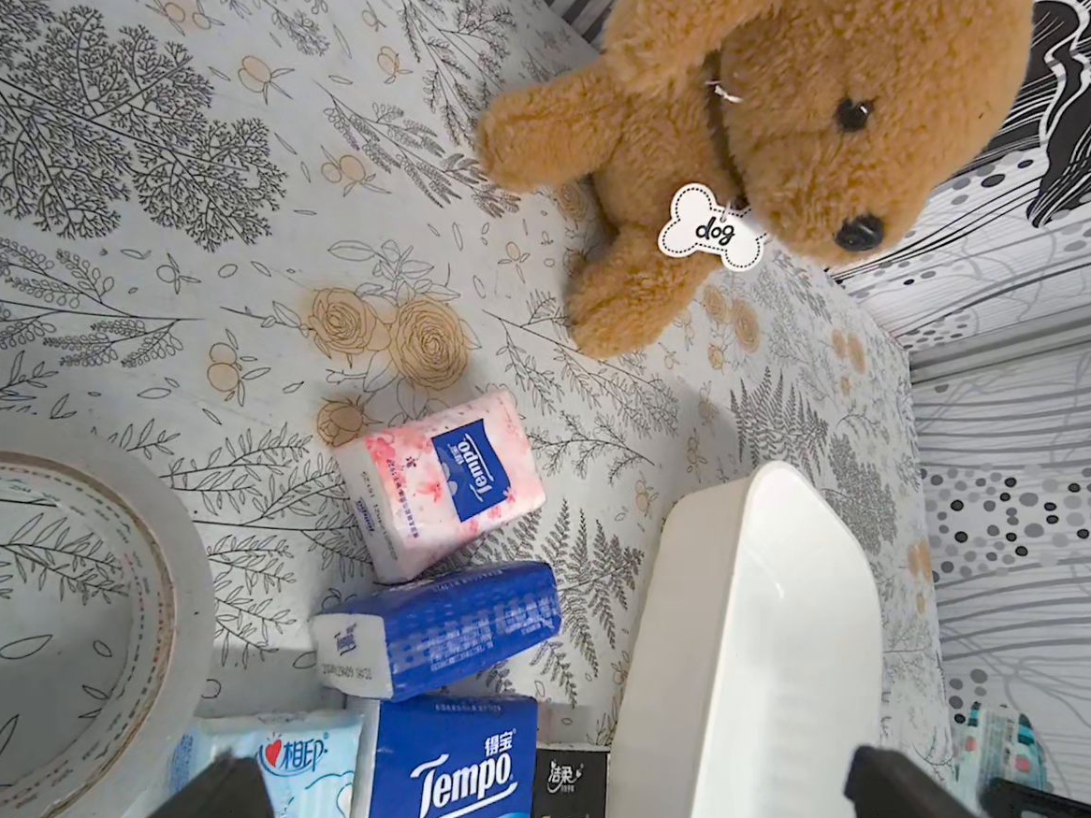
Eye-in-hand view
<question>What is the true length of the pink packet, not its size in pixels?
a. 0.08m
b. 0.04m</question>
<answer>a.</answer>
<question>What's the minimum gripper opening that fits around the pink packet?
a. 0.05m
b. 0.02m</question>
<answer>a.</answer>
